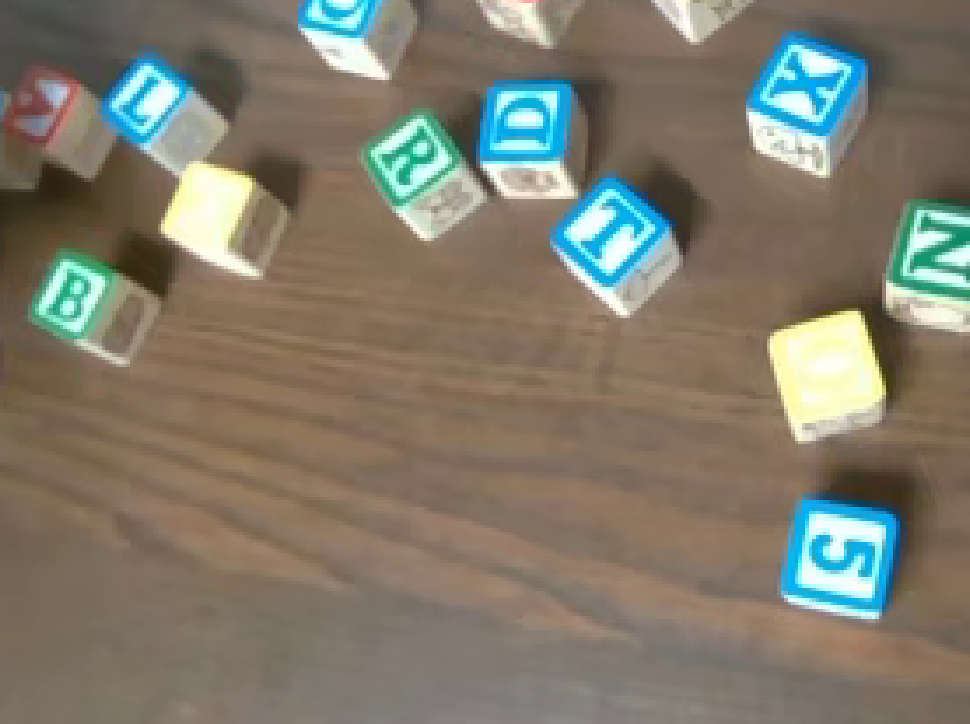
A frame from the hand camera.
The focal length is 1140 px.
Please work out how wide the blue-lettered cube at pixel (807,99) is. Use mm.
It measures about 36 mm.

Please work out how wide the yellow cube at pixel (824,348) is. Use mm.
It measures about 29 mm.

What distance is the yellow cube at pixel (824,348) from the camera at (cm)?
Somewhere near 35.1 cm.

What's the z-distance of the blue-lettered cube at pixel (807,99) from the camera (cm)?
The blue-lettered cube at pixel (807,99) sits about 36.9 cm away.

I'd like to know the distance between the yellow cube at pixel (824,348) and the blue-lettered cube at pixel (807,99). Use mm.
Estimated: 85 mm.

